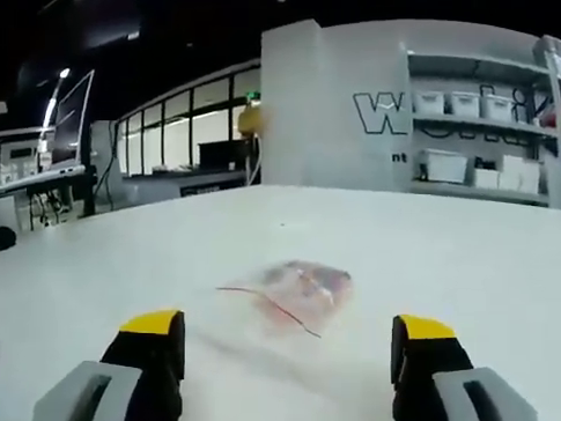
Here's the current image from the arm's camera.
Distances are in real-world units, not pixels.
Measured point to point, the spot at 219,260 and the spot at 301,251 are 10.8 cm apart.
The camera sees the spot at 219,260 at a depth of 29.4 cm.
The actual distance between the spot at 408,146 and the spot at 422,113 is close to 57.9 cm.
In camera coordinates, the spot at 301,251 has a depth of 32.2 cm.
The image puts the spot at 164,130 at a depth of 450.9 cm.
